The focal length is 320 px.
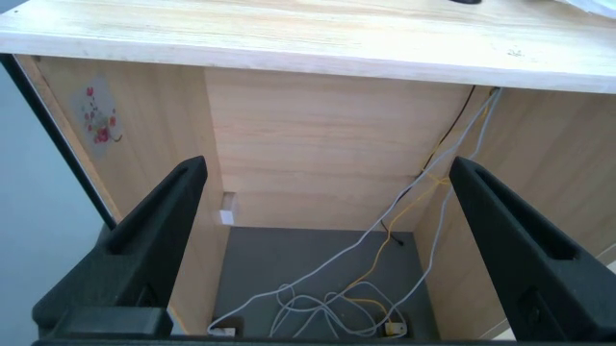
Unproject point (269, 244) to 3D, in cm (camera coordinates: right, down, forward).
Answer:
(-14.1, 24.5, 119.5)

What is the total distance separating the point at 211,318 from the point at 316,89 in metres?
0.79

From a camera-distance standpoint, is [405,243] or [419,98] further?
[405,243]

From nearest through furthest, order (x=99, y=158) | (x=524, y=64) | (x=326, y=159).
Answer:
1. (x=524, y=64)
2. (x=99, y=158)
3. (x=326, y=159)

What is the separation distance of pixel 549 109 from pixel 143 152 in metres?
0.78

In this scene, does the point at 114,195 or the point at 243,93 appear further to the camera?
the point at 243,93

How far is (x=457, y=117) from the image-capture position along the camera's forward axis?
895 millimetres

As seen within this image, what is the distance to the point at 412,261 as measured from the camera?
3.948 feet

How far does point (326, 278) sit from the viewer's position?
1.14 metres

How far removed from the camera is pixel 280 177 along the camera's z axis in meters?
1.06

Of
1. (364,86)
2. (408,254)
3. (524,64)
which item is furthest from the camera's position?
(408,254)

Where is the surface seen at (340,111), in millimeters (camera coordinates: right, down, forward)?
(92, -190, 883)

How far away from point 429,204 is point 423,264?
0.23m

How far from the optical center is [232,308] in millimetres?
1052

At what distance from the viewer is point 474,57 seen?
247mm

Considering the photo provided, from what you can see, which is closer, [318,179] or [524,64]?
[524,64]

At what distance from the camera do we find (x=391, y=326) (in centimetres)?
105.8

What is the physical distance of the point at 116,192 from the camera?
0.40m

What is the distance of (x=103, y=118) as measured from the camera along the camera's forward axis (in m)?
0.36

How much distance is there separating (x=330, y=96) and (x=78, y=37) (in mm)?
683

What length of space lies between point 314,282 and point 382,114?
2.054 ft

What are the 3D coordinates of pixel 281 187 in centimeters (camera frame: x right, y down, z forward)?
(-8.9, 2.8, 110.0)

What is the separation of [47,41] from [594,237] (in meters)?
0.81
